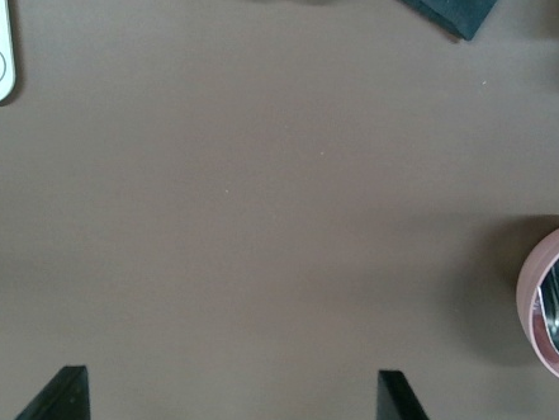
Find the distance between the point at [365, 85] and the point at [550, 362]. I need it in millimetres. Approx. 363 mm.
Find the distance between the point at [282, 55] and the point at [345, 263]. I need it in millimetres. Approx. 252 mm.
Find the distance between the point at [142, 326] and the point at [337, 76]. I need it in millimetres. Approx. 380 mm.
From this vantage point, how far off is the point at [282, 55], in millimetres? Approx. 532 mm.
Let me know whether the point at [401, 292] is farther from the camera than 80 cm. Nope.
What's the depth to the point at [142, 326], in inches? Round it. Approx. 24 in.
